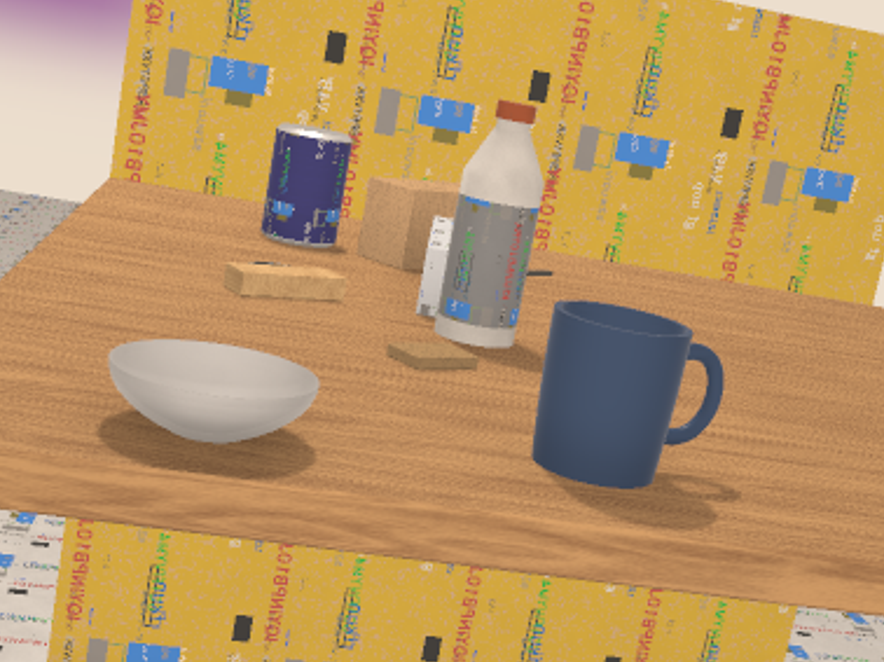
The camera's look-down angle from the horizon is 12°.
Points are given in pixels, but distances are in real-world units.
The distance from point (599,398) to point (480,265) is 31.5 centimeters.
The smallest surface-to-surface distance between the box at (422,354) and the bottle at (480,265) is 5.3 centimeters.
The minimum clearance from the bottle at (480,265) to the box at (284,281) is 8.5 centimeters.
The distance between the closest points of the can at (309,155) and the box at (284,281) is 20.7 centimeters.
